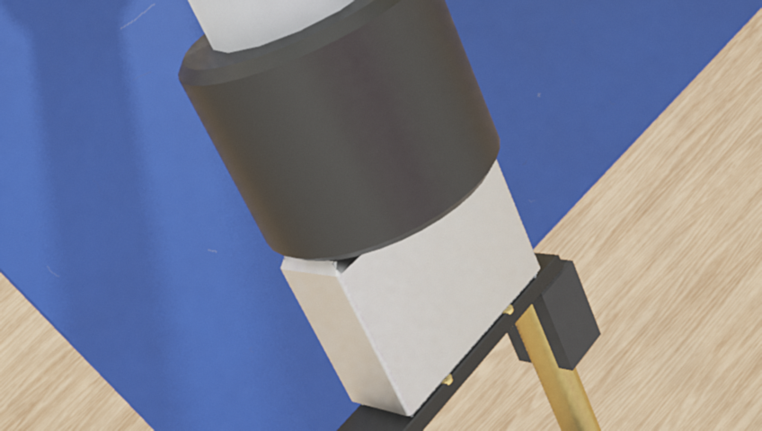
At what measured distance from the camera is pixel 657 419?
120.9 cm

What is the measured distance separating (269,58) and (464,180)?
0.201 ft

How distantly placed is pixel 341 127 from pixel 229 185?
329mm

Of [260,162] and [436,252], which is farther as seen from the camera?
[436,252]

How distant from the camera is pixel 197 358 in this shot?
1.800ft

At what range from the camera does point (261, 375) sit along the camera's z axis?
0.547 meters

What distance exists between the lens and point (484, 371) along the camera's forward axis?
122.1 cm

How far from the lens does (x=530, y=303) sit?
329 millimetres

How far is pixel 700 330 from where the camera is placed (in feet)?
4.037

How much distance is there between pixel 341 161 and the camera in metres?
0.252

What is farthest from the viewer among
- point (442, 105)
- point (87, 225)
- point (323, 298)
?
point (87, 225)

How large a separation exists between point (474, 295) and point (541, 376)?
0.221ft

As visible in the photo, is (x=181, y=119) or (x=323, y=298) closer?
(x=323, y=298)

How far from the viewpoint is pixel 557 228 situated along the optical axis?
1257mm

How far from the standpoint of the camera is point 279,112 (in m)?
0.247

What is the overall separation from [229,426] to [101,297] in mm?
101

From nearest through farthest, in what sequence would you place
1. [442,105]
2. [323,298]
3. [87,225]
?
[442,105]
[323,298]
[87,225]

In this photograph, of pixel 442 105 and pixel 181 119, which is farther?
pixel 181 119

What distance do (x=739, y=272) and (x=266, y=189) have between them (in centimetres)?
109.2

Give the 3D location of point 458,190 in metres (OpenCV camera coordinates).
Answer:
(0.020, -0.007, 0.265)

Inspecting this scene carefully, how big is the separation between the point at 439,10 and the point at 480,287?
0.298 feet

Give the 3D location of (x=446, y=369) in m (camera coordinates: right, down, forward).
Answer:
(0.019, 0.046, 0.300)

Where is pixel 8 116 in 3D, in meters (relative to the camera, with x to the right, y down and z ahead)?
(-0.213, -0.057, 0.578)
